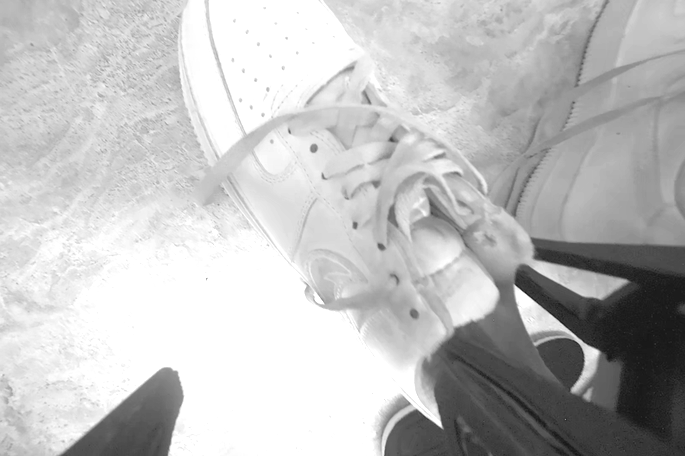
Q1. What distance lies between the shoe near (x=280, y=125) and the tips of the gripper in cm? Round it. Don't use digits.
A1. Ten centimetres

